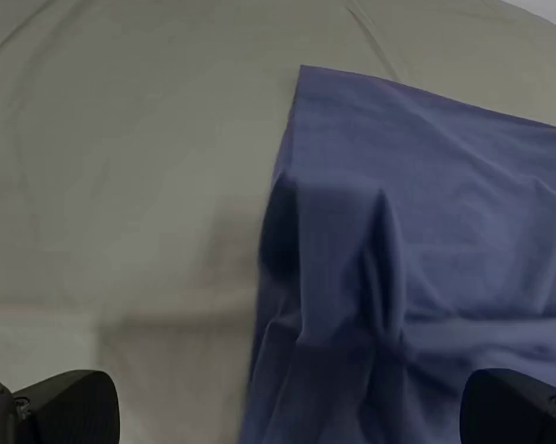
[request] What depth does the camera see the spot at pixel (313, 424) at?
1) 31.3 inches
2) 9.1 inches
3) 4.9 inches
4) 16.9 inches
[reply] 3
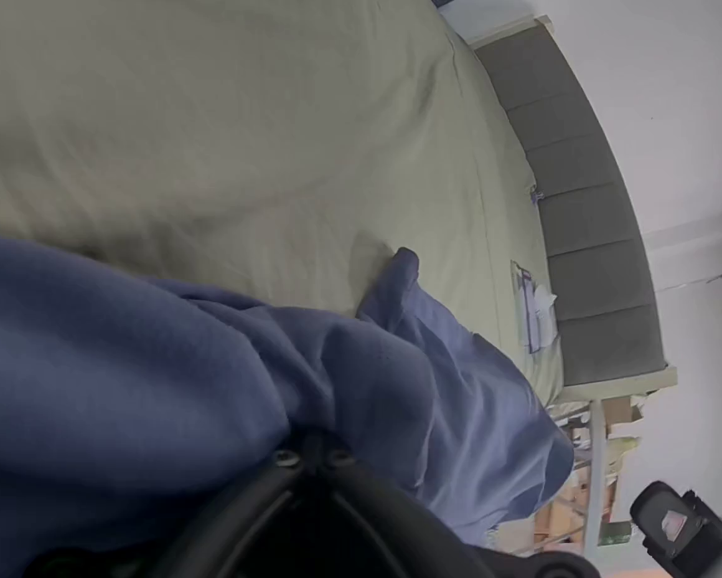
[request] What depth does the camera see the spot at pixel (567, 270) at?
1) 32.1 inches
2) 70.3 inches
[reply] 1
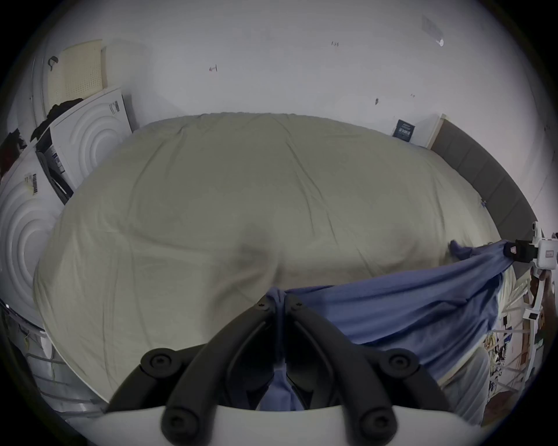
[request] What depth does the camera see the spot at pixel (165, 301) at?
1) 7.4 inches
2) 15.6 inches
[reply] 1
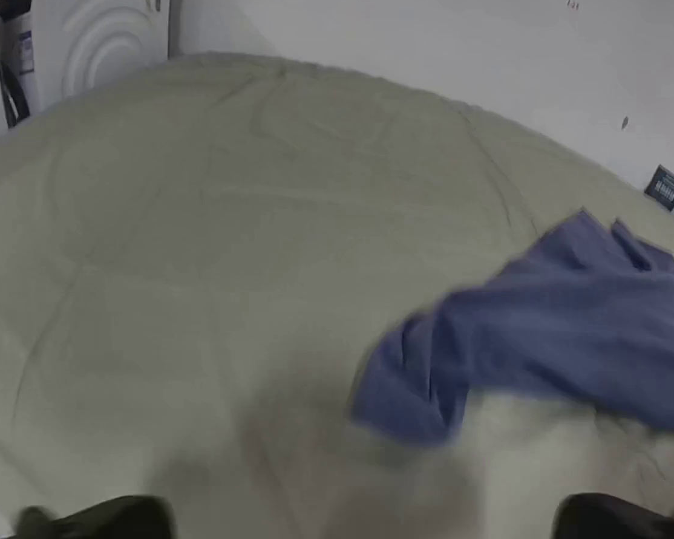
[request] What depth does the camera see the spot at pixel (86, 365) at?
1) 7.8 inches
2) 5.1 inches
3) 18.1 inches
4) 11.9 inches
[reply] 1
